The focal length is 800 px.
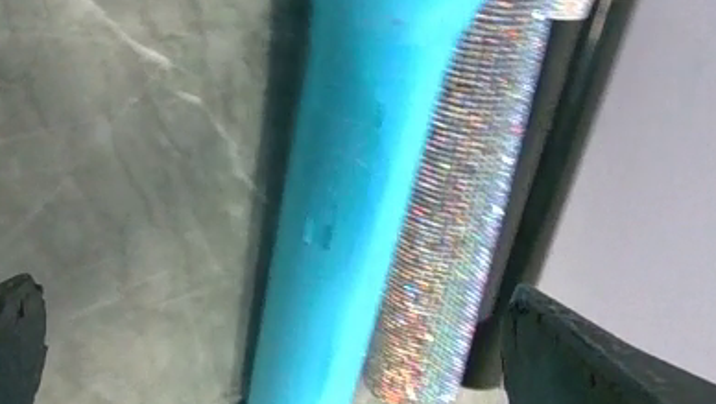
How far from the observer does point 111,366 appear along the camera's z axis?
0.199 metres

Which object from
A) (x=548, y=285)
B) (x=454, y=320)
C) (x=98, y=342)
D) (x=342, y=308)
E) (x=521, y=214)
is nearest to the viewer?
(x=98, y=342)

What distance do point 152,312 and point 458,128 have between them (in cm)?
10.8

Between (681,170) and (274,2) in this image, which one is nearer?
(274,2)

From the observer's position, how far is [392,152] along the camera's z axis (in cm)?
19.9

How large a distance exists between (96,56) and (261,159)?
0.068 m

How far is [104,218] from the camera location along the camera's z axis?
177mm

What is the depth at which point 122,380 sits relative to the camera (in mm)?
205

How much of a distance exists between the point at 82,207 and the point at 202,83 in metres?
0.041

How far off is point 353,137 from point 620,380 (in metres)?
0.110

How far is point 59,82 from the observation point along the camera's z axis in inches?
6.06

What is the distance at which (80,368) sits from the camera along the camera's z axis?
19.0 centimetres

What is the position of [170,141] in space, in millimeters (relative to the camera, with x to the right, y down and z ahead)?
(-45, -14, 186)

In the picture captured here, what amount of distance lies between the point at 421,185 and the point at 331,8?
8.9cm

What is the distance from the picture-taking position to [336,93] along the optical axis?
0.633 feet

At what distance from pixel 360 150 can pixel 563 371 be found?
9.5 cm

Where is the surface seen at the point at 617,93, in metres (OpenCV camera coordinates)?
(0.115, -0.049, 0.364)

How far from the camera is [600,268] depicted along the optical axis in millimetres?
427

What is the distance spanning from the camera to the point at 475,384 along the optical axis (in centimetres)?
37.1

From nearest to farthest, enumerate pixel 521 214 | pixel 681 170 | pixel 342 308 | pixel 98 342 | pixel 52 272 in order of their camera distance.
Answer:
1. pixel 52 272
2. pixel 98 342
3. pixel 342 308
4. pixel 521 214
5. pixel 681 170

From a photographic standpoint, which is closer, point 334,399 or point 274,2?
point 274,2

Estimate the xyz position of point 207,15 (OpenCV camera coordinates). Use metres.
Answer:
(-0.035, -0.043, 0.181)

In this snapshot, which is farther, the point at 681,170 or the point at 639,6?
the point at 681,170
